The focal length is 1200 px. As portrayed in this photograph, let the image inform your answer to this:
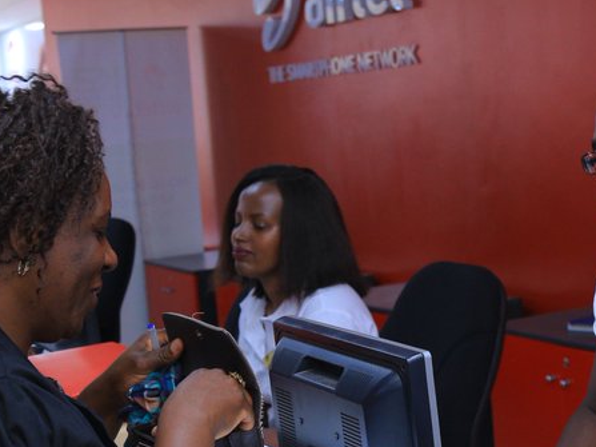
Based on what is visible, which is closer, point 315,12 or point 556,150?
point 556,150

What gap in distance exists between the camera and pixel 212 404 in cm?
139

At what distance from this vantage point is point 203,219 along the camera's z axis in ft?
25.6

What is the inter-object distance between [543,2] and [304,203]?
1790mm

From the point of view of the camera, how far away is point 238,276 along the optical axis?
345 cm

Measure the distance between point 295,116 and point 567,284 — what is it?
236 centimetres

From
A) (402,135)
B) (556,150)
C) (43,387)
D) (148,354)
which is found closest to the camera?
(43,387)

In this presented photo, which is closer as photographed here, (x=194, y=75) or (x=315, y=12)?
(x=315, y=12)

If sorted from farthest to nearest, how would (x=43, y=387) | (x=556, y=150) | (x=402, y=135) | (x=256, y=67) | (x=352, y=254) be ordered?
(x=256, y=67) → (x=402, y=135) → (x=556, y=150) → (x=352, y=254) → (x=43, y=387)

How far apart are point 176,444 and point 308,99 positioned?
5082 millimetres

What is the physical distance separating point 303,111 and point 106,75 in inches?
53.3

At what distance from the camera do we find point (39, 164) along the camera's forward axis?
4.42ft

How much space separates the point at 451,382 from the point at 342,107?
3.29 metres

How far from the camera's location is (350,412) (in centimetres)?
165

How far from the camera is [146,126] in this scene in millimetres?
7169

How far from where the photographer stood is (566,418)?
3.81m

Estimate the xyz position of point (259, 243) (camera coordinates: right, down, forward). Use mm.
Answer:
(-103, 54, 3201)

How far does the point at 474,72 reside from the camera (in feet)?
16.3

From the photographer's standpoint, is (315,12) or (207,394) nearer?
(207,394)

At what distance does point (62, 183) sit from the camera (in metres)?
1.36

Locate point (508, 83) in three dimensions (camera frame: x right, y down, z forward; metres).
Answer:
(0.84, -0.55, 4.76)

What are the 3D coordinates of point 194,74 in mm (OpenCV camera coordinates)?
(-650, -933, 7518)

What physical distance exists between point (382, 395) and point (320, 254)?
5.15ft
